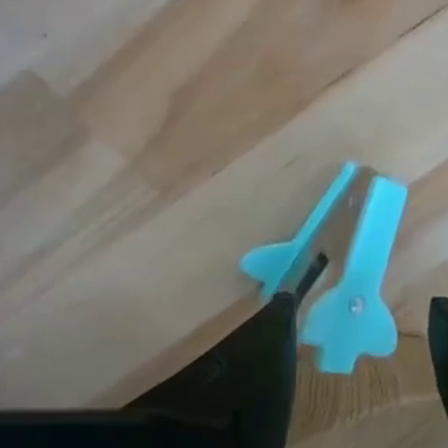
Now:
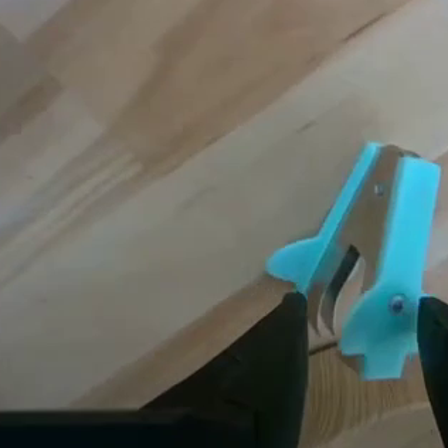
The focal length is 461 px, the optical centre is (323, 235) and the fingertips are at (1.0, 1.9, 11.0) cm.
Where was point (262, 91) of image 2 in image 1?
[258, 130]
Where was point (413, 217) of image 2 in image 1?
[378, 229]
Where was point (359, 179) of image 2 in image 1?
[335, 194]
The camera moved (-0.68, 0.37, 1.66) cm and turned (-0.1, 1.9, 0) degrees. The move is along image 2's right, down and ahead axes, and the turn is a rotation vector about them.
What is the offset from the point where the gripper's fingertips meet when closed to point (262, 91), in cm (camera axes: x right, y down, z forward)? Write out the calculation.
Match in image 1: (258, 130)
Lens distortion: small
With the camera's turn undone = (258, 130) rotated by (0.1, -1.9, 0) degrees = (242, 129)
Shift in y = 129 - 91 = 38 px
Pixels from centre = 129 - 235 = -106 px
Depth = (focal length × move down - pixels from centre × move ahead) / shift = (461 × 0.37 - (-106) × 1.66) / 38 = (170.57 - (-175.96)) / 38 = 346.53 / 38 = 9.1 cm
Right of the camera = (x - centre x) × depth / focal length = (262 - 323) × 9.1 / 461 = -1.2 cm
Down from the camera = (y - centre y) × depth / focal length = (91 - 235) × 9.1 / 461 = -2.8 cm
Offset = (right, down, depth) - fingertips = (-1.2, -2.8, 9.1) - (1.0, 1.9, 11.0) = (-2.2, -4.7, -1.9) cm
Between the fingers? no
